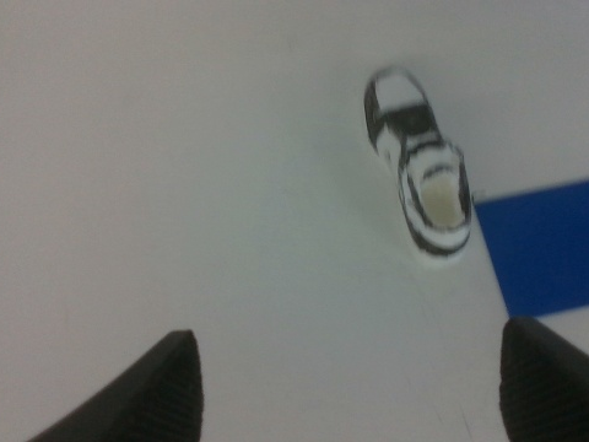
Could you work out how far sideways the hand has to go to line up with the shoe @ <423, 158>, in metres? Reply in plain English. Measured sideways from the fingers, the position of the shoe @ <423, 158> is 0.054 m to the right.
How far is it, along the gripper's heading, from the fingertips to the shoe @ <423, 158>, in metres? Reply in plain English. Looking down the gripper's axis, the fingertips are behind the shoe @ <423, 158> by 0.261 m.
